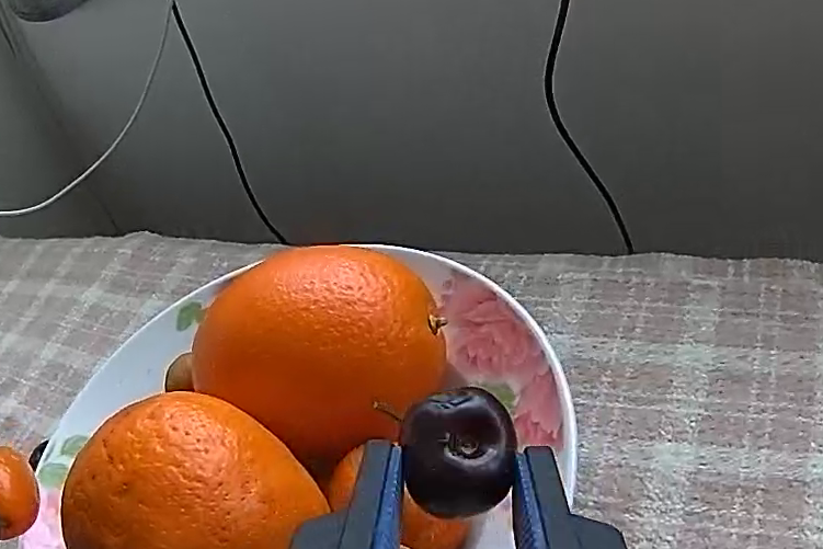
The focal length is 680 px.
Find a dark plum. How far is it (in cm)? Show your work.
Pixel: (458, 441)
Edge pixels: (454, 389), (465, 518)
Size in the image = √((465 − 454)² + (518 − 389)²) = 129 px
Real size ≈ 2.4 cm
Distance from the camera = focal length × real size / size in the image = 680 × 2.4 / 129 = 12.7 cm
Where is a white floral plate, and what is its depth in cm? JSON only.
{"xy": [501, 351], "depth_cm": 19.5}
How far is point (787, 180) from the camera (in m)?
0.323
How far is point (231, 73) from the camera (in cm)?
40.4
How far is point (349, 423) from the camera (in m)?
0.170
